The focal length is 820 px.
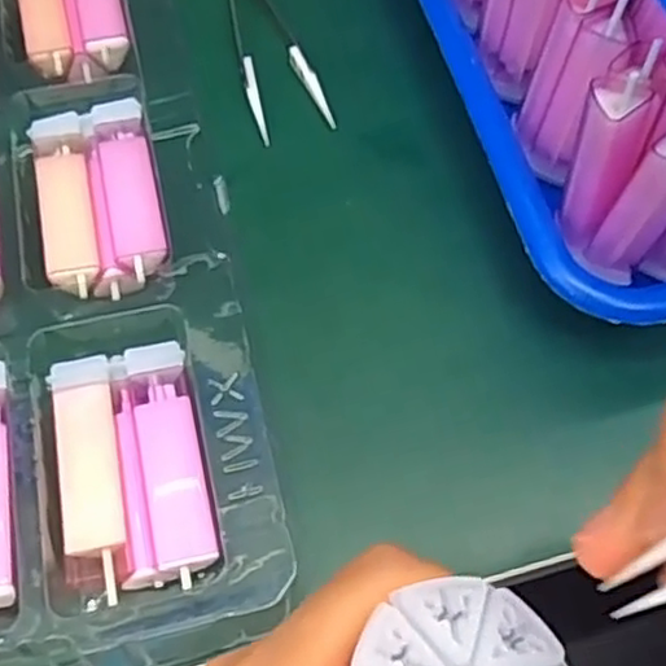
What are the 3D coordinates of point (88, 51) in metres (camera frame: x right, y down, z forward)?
(-0.092, -0.106, 0.309)

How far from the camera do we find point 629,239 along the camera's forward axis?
0.826 feet

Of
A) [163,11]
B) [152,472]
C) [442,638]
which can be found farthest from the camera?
[163,11]

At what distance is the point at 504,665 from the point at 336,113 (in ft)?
0.722

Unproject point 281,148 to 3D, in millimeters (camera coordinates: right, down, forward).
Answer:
(-19, -69, 307)

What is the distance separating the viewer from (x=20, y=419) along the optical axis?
237 millimetres

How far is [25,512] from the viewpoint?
22.5cm

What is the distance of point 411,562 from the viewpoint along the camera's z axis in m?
0.173

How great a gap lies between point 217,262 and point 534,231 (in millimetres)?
101

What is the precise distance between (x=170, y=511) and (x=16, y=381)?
0.060m

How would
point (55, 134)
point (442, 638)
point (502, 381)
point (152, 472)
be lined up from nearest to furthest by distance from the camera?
point (442, 638) < point (152, 472) < point (502, 381) < point (55, 134)

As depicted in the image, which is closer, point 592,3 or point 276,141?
point 592,3

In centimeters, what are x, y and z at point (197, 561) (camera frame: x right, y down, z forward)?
(-3.7, 6.2, 22.4)

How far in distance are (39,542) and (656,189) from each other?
7.67 inches

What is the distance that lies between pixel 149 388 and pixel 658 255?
0.540ft

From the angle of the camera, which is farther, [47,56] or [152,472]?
[47,56]

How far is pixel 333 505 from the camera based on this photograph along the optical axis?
9.48 inches

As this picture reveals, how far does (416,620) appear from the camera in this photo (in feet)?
0.498

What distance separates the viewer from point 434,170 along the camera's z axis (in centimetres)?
30.1

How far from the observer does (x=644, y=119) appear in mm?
239

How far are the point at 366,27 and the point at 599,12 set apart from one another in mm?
116

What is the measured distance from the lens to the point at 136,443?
0.778 ft

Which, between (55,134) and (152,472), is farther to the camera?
(55,134)
